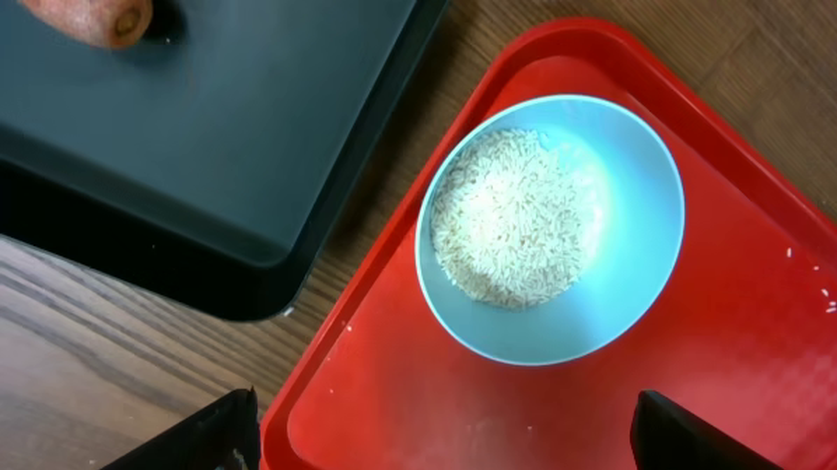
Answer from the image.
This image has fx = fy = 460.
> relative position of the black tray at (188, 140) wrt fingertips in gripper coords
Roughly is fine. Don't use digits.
Left: eleven centimetres, up: three centimetres, forward: thirteen centimetres
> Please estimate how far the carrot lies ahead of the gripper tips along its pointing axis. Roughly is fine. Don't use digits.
Ten centimetres
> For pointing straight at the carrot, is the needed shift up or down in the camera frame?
Up
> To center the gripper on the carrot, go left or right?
Left
